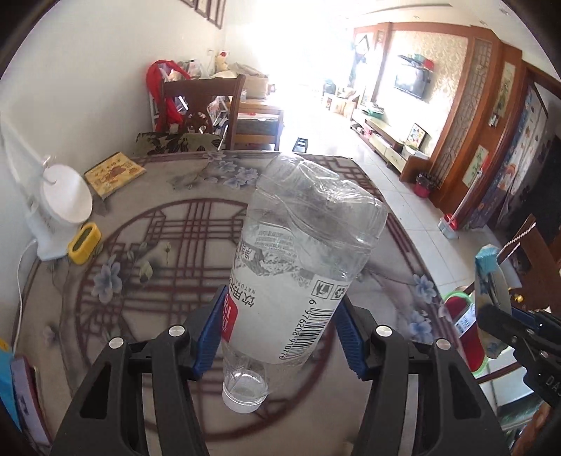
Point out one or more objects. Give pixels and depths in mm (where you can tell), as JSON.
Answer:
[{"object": "empty clear plastic bottle", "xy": [298, 277]}, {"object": "yellow book", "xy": [114, 173], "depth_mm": 461}, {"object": "patterned worktop", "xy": [158, 246], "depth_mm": 331}, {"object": "white fan", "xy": [63, 207]}, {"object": "yellow gadget", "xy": [84, 243]}]

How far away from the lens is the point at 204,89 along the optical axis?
741mm

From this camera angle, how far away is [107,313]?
0.229 meters

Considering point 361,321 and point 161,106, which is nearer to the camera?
point 361,321

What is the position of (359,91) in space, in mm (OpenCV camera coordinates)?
(1624, -2988, 3482)

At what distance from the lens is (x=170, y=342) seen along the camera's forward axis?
0.206ft

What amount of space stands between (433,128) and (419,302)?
2.752 meters

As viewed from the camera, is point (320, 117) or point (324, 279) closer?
point (324, 279)

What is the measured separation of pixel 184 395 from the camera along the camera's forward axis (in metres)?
0.044

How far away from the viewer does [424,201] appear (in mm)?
2067

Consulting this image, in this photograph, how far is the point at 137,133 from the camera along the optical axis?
2.455 ft

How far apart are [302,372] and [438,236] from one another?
2064 millimetres

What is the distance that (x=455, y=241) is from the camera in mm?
1665

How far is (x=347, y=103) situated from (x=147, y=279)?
4789 millimetres

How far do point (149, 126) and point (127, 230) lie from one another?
84.1cm

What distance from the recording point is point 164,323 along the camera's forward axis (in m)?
0.245

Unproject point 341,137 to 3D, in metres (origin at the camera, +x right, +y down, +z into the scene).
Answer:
(0.932, -1.514, 2.976)
